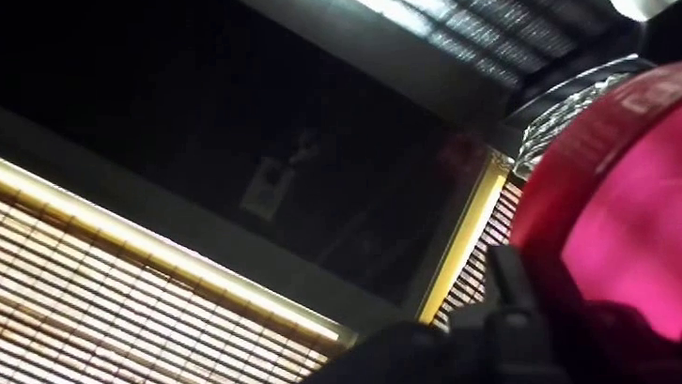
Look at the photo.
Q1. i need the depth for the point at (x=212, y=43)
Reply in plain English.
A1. 1.26 m.

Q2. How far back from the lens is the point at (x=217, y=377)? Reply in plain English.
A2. Maybe 1.30 m.

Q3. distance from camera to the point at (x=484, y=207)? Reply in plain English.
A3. Around 1.21 m.

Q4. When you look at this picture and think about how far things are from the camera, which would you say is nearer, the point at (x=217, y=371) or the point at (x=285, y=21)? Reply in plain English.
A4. Should be the point at (x=285, y=21).

